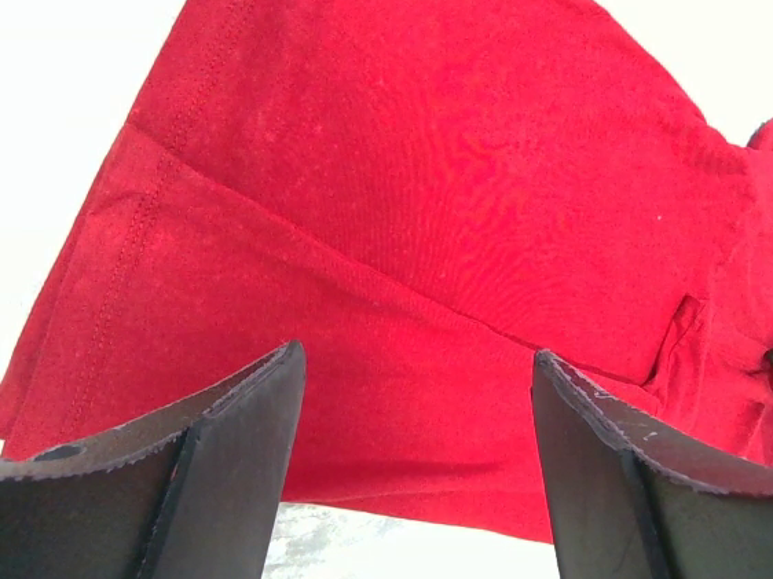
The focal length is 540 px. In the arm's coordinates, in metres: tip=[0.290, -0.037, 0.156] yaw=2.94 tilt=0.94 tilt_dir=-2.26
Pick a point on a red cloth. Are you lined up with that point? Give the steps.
Red cloth: pixel (427, 172)
Spot straight below the gripper: (277, 309)
Offset right in the image ≈ 0.084 m
Offset up in the image ≈ 0.073 m
Image right, in the arm's axes = (cos(yaw), sin(yaw)) = (cos(2.94), sin(2.94)) = (-0.980, 0.200)
Image up, in the arm's axes = (-sin(yaw), cos(yaw)) = (-0.200, -0.980)
Move = offset right * image right + offset up * image up = 0.084 * (-0.980, 0.200) + 0.073 * (-0.200, -0.980) = (-0.097, -0.055) m
Goal = tip + move = (0.290, -0.037) + (-0.097, -0.055) = (0.193, -0.092) m
Distance to move = sqrt((-0.097)^2 + (-0.055)^2) = 0.112 m
Lined up (within 0.02 m)? 0.112 >= 0.02, so no
